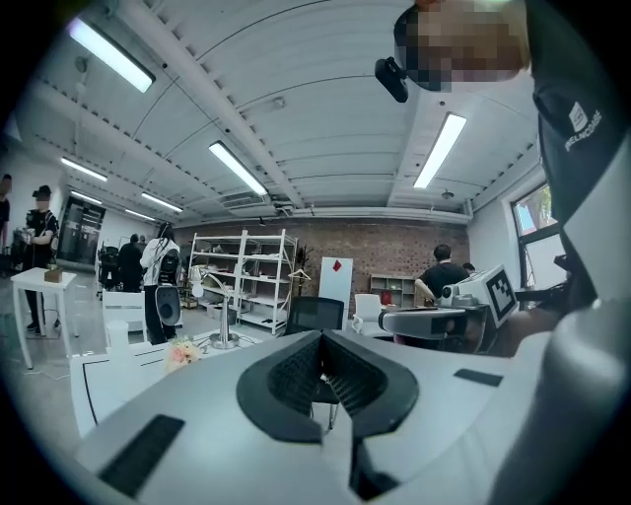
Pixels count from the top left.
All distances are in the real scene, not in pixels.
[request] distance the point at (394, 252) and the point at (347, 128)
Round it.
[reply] Straight line: 2.3 metres.
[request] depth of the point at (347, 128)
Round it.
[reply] Depth: 1.4 metres.
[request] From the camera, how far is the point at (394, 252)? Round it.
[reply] It's 2.8 metres away.
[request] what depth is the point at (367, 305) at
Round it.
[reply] The camera is 2.2 metres from the point at (367, 305).
